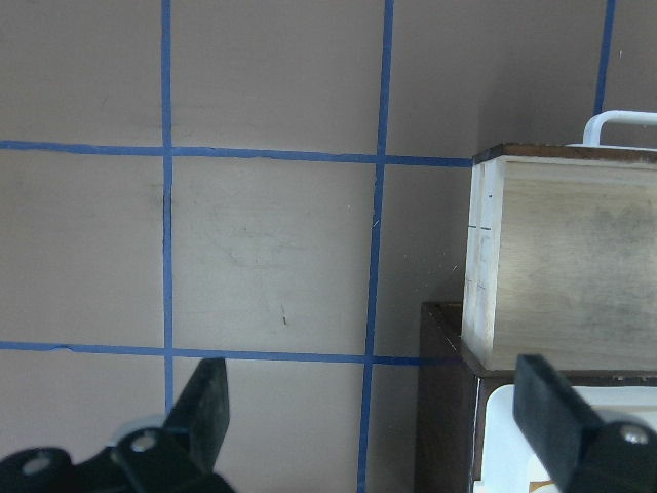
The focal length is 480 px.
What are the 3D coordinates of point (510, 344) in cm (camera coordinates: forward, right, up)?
(43.9, 15.9, -9.1)

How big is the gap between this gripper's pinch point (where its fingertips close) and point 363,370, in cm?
43.3

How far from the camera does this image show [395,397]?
1.910 feet

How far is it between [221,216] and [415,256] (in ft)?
0.749

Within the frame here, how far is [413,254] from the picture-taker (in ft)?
1.830

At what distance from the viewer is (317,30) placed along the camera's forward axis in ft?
1.711

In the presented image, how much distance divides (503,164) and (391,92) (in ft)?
0.664

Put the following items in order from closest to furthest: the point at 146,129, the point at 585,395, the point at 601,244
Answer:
the point at 585,395 < the point at 601,244 < the point at 146,129

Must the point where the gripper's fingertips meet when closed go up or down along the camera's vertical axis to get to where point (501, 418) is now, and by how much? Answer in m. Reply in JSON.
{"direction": "down", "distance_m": 0.088}

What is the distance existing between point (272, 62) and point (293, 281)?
24.7cm

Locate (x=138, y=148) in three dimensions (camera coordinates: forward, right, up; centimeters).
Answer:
(53.8, -22.3, 10.8)

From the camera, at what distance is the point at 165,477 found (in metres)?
0.085

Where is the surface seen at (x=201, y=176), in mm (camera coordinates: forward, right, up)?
(543, -153, 78)

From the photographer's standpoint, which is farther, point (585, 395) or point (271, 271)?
point (271, 271)

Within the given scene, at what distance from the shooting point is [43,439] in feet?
1.921

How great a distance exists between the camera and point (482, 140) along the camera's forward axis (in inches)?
21.26

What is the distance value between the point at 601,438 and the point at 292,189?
471 mm

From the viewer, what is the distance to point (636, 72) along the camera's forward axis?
0.531 m

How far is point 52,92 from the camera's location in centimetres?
52.8

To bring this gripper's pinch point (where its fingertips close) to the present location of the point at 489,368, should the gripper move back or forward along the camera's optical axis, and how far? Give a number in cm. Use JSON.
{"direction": "forward", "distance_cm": 22.2}

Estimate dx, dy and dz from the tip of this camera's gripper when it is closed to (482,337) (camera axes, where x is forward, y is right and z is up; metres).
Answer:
(0.234, 0.108, -0.037)

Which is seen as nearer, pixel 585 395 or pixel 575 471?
pixel 575 471

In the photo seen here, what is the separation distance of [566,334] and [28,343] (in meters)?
0.592

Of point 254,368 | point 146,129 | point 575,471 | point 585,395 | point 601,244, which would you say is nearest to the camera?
point 575,471

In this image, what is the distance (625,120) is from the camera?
1.280 feet

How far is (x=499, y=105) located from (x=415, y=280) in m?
0.219

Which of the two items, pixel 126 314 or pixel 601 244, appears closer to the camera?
pixel 601 244
